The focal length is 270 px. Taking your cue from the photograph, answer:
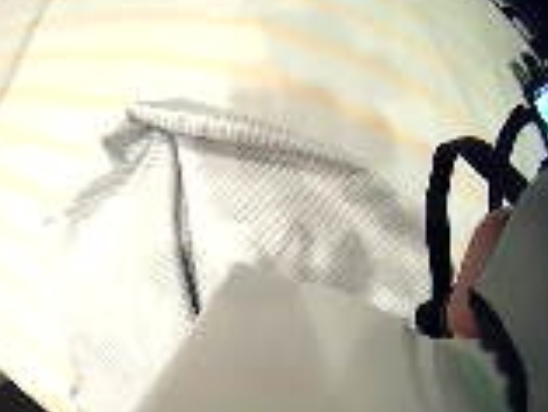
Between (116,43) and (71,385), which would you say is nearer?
(71,385)

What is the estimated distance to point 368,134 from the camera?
26.2 cm

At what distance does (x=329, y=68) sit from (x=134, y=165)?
8.26 inches

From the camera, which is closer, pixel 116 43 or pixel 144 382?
pixel 144 382

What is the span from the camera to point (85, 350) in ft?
0.651

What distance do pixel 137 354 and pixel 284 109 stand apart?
261 mm

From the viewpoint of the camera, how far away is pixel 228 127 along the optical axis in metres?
0.201

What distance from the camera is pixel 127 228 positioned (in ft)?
0.716

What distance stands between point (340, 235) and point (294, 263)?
0.144 feet

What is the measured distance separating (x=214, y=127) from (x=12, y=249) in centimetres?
30.2

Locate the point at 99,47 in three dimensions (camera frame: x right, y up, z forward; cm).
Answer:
(-18.8, 21.4, 27.3)

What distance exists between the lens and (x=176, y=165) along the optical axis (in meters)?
0.232

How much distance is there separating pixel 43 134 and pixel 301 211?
0.312 meters

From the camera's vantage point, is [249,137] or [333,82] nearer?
[249,137]

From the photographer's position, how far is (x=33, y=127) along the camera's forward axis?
0.839ft

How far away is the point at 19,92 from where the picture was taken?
26.6 cm

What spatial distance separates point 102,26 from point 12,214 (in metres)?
0.284

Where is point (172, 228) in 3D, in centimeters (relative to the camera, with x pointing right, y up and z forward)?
(-7.8, -1.7, 20.5)

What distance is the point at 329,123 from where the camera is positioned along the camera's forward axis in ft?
0.856

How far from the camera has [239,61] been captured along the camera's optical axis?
26.8 centimetres

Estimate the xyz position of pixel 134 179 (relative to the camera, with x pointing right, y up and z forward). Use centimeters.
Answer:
(-12.2, 2.8, 22.7)
